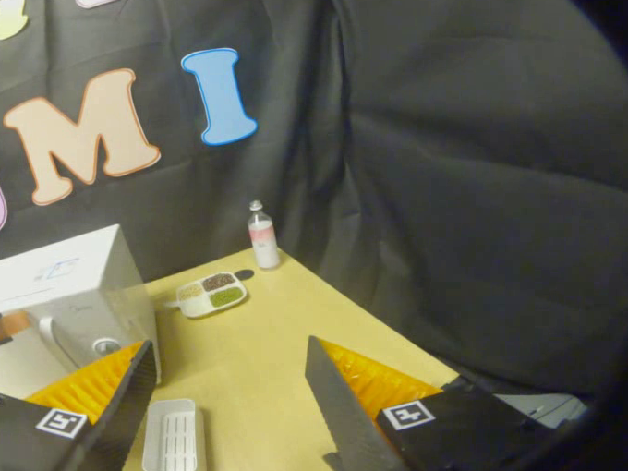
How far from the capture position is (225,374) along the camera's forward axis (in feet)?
1.398

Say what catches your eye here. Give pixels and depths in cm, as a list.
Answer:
- pink label (264, 235): 69.8 cm
- empty white ribbed rectangular tray (174, 437): 28.6 cm

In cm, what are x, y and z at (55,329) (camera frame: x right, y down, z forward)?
(-32.1, 15.1, 25.8)

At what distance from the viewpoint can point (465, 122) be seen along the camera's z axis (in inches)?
24.07

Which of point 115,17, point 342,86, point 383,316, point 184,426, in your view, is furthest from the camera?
point 383,316

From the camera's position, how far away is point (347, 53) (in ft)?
2.637

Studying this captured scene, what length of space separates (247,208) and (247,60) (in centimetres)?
49.2

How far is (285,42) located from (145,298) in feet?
2.932

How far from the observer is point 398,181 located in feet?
2.806

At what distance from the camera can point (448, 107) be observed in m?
0.634

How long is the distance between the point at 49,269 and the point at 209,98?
60.9cm

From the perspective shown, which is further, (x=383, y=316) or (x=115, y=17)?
(x=383, y=316)

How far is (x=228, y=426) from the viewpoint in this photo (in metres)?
0.325

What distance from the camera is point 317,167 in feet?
3.038

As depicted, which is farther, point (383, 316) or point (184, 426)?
point (383, 316)

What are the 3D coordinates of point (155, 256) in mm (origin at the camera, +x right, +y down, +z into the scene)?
(-427, 69, 725)

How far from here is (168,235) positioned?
0.728m

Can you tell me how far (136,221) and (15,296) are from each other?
45.0 centimetres
